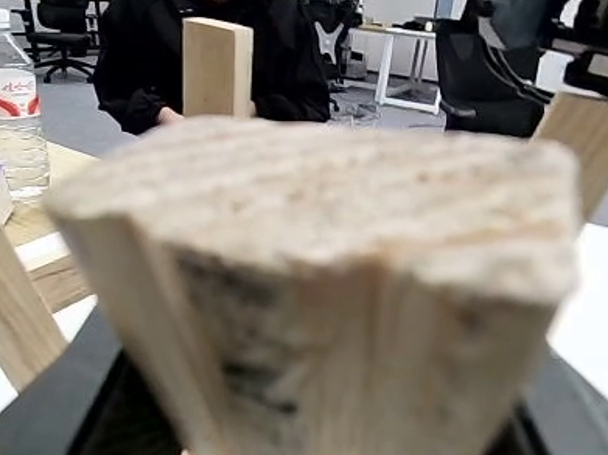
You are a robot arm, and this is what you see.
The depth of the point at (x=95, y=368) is 6.1 centimetres.
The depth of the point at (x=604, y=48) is 21.5 centimetres.
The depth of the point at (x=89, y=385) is 5.9 centimetres.
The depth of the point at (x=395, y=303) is 4.6 centimetres.
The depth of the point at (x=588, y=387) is 6.2 centimetres.
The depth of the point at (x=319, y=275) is 4.5 centimetres.
